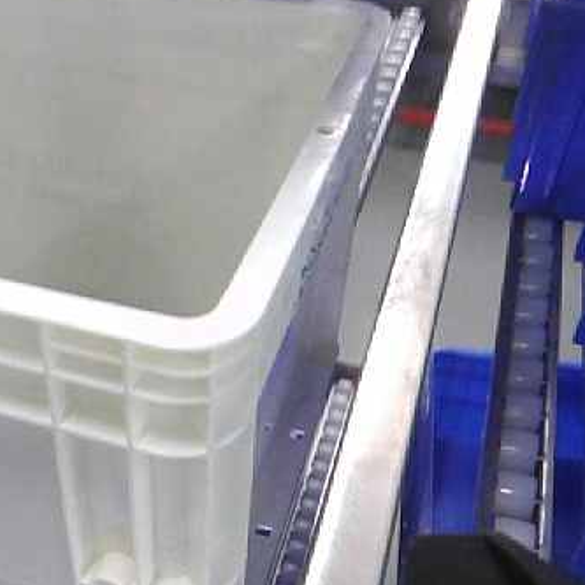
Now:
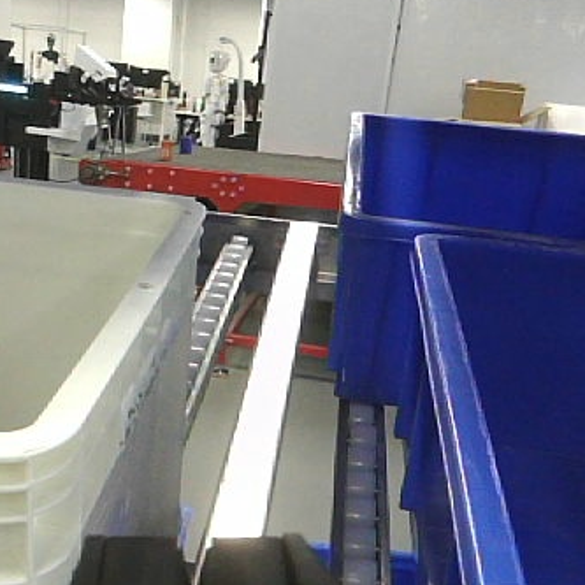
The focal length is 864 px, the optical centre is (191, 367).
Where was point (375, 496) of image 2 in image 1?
[545, 324]
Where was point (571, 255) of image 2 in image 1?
out of view
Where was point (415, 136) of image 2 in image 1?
out of view
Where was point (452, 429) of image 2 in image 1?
out of view
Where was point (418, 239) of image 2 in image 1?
out of view
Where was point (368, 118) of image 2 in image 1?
out of view
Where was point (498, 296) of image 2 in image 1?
out of view
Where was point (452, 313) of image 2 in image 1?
out of view
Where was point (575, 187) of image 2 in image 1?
out of view
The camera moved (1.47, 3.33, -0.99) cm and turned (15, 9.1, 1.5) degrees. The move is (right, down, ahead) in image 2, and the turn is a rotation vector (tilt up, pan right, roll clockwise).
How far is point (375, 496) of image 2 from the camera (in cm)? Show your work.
Same point in image 1: (545, 324)
Lens distortion: small
Without the rotation = (545, 324) rotated by (-15, -9.1, -1.5) degrees = (400, 543)
Shift in y = 543 - 496 = 47 px
Pixels from centre = 543 - 367 = 176 px
Depth = (focal length * move down - pixels from centre * move ahead) / shift = (864 * 3.33 - 176 * (-0.99)) / 47 = (2877.12 - (-174.24)) / 47 = 3051.36 / 47 = 64.9 cm
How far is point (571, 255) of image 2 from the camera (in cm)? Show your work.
Same point in image 1: out of view, so can't triangulate
Depth ≈ 64.1 cm
